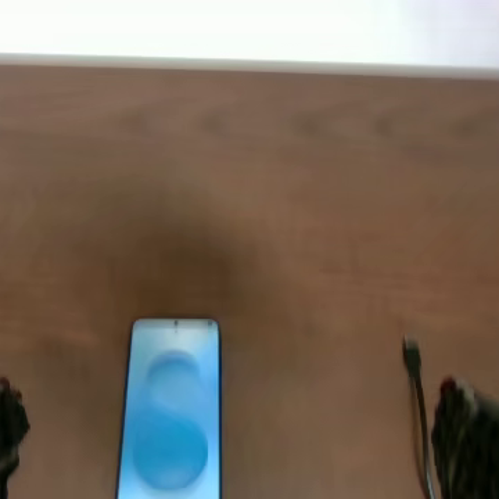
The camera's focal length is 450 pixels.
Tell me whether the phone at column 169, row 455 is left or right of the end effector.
left
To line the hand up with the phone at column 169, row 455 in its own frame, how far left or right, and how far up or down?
left by 0.046 m, down by 0.206 m
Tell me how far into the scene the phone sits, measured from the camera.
0.327 m
